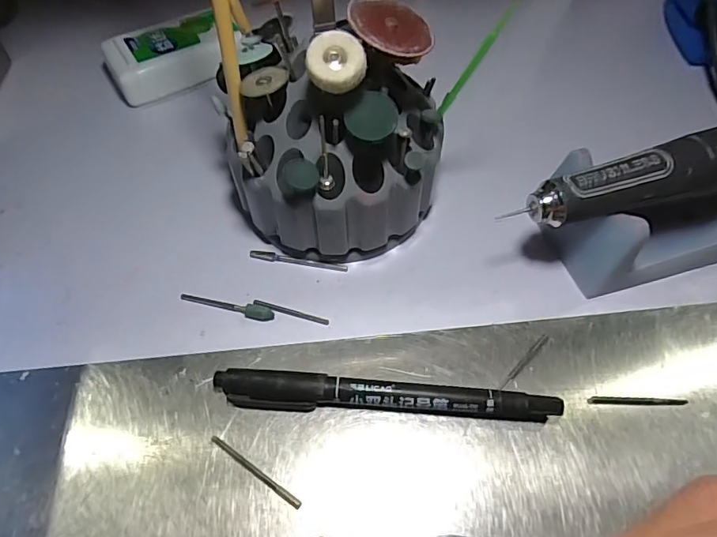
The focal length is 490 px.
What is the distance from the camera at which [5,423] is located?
7.83 inches

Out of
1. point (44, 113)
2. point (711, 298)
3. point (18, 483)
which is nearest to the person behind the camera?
point (18, 483)

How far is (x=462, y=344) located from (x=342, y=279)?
0.064m

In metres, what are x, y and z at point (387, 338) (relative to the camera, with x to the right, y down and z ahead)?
(0.013, 0.032, 0.223)

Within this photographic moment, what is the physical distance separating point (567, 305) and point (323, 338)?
11.3 cm

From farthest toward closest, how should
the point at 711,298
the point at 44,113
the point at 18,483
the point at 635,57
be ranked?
the point at 635,57, the point at 44,113, the point at 711,298, the point at 18,483

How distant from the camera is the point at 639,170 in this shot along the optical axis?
20.9cm

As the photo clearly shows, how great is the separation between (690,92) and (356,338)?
0.265 metres

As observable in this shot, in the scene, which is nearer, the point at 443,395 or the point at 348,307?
the point at 443,395

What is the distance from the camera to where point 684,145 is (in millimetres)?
213

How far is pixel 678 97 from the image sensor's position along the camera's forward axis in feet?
1.012

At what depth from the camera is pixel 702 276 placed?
0.241 m

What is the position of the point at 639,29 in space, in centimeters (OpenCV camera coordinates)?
(20.4, -17.4, 36.9)

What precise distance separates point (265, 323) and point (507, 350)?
10.9cm

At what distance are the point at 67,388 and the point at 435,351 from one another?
0.160m

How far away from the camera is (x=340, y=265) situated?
24.4 centimetres

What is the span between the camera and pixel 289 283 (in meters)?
0.238

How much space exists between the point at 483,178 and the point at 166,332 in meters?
0.185

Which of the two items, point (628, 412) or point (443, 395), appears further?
point (628, 412)

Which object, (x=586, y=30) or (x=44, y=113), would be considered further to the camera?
(x=586, y=30)

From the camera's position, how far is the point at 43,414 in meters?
0.201

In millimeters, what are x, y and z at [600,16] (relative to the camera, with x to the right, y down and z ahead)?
(183, -191, 383)

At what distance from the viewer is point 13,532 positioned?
177mm
